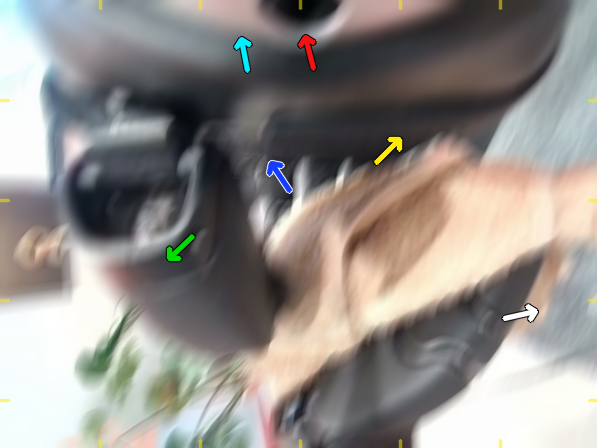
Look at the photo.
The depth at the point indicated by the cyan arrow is 0.038 m.
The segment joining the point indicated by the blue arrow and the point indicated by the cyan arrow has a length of 0.046 m.
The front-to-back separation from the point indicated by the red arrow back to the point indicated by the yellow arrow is 0.025 m.
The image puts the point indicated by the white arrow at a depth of 0.082 m.
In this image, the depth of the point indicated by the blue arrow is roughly 0.084 m.
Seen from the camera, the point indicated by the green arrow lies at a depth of 0.053 m.
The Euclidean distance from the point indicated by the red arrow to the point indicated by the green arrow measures 0.043 m.
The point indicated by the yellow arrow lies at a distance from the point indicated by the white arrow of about 0.067 m.
